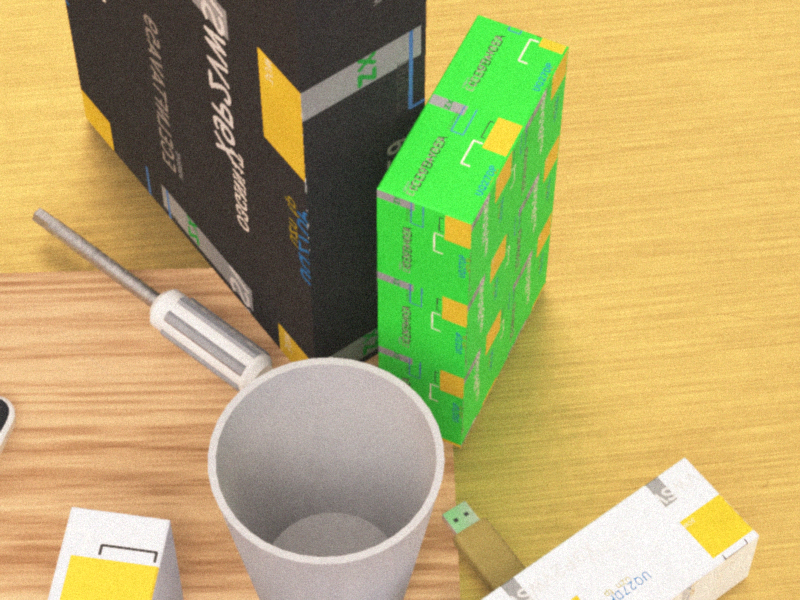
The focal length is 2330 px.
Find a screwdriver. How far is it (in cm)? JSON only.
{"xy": [176, 315], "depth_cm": 102.2}
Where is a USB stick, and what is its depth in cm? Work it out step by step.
Position in the image: (482, 546)
Edge pixels: (464, 556), (496, 531)
Apparent span = √((496 - 464)² + (556 - 531)²) = 41 px
Physical span ≈ 1.7 cm
Depth = focal length · physical span / apparent span = 2330 · 1.7 / 41 = 96.6 cm
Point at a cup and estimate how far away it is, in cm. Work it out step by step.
Position in the image: (327, 480)
Edge pixels: (209, 479), (441, 479)
Apparent span = 441 - 209 = 232 px
Physical span ≈ 8.8 cm
Depth = focal length · physical span / apparent span = 2330 · 8.8 / 232 = 88.4 cm
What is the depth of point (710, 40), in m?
1.136
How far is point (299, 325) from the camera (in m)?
0.993
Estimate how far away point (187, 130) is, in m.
0.984
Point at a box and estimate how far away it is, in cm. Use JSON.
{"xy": [470, 220], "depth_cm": 86.8}
